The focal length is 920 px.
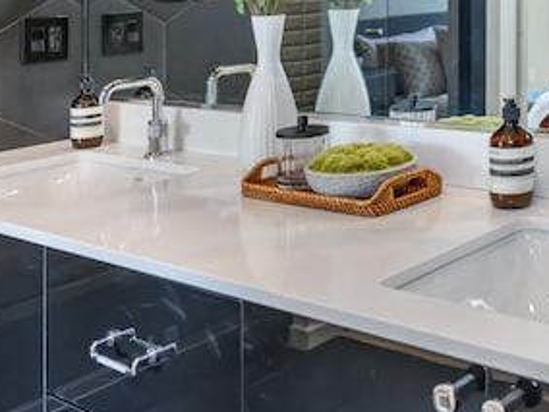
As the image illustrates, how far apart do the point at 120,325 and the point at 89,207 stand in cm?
32

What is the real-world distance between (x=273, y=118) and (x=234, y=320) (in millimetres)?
643

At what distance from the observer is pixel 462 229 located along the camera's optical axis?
134 centimetres

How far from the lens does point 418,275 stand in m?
1.18

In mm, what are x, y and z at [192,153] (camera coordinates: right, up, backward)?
(-180, 117, -2049)

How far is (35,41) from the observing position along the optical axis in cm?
218

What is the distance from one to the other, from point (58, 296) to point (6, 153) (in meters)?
0.80

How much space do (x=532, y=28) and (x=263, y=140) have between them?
0.54m

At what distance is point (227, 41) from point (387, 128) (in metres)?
0.51

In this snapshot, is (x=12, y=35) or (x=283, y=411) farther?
(x=12, y=35)

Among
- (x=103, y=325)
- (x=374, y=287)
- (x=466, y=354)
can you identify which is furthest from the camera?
(x=103, y=325)

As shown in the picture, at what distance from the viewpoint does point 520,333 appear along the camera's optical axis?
0.93 m

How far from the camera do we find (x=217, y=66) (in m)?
2.04

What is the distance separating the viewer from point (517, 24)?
150cm

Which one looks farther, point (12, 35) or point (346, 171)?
point (12, 35)

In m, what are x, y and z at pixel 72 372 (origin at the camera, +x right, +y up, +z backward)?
(-0.30, -0.25, -1.44)

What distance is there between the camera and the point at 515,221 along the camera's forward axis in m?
1.36

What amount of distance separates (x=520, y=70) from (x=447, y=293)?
0.50 meters

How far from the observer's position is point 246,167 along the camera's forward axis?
176 cm

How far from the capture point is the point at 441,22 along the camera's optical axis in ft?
5.33

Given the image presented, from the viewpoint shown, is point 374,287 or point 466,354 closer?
point 466,354

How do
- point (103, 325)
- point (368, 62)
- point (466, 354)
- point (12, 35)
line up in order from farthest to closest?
1. point (12, 35)
2. point (368, 62)
3. point (103, 325)
4. point (466, 354)

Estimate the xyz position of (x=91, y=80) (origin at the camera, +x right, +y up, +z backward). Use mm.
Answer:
(-440, 306, -2251)
